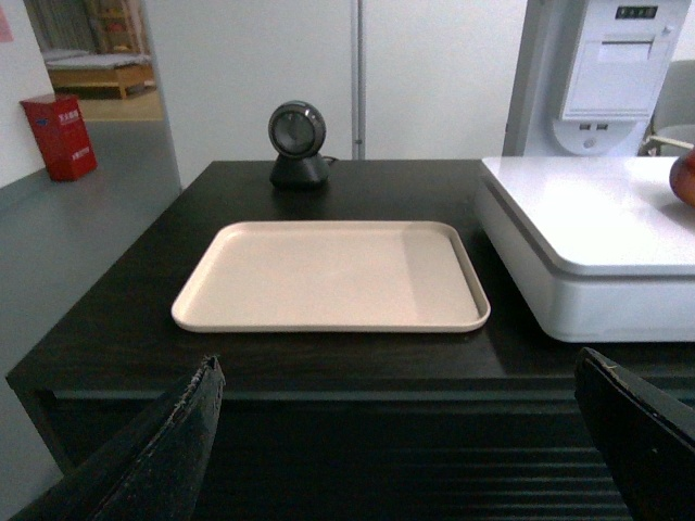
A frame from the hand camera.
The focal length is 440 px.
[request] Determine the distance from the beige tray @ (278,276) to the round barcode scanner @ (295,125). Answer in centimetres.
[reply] That's roughly 30.9 centimetres.
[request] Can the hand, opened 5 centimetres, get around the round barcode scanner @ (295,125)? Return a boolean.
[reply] False
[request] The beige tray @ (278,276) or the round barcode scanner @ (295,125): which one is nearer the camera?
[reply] Should be the beige tray.
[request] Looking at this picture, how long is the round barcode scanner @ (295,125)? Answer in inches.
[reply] That's around 5.3 inches.
